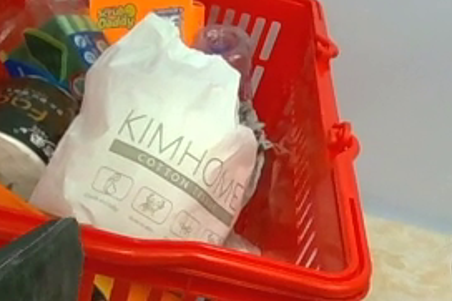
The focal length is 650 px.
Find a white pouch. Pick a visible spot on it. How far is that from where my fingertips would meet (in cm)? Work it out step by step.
Where the fingertips would meet: at (263, 239), depth ≈ 14.9 cm
White pouch: at (153, 162), depth ≈ 39.6 cm
Ahead = object depth − fingertip depth = 39.6 − 14.9 = 24.7 cm
Right of the fingertips ≈ -6.5 cm
Down from the fingertips ≈ -1.5 cm
Distance = √(ahead² + right² + down²) = √(24.7² + (-6.5)² + (-1.5)²) = 25.6 cm
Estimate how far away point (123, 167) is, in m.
0.391
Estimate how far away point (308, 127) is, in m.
0.480
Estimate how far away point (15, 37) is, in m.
0.579
